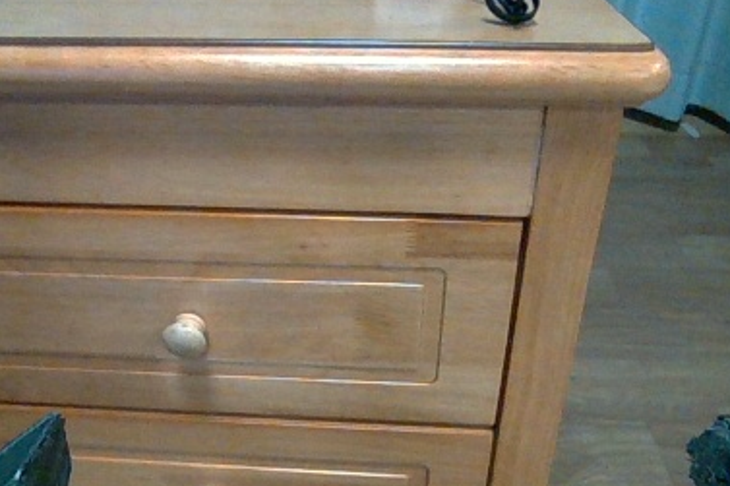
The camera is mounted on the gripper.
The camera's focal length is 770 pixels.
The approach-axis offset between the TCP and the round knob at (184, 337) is 279 millimeters.
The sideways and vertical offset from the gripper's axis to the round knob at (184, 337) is 79 millimeters left and 186 millimeters down.
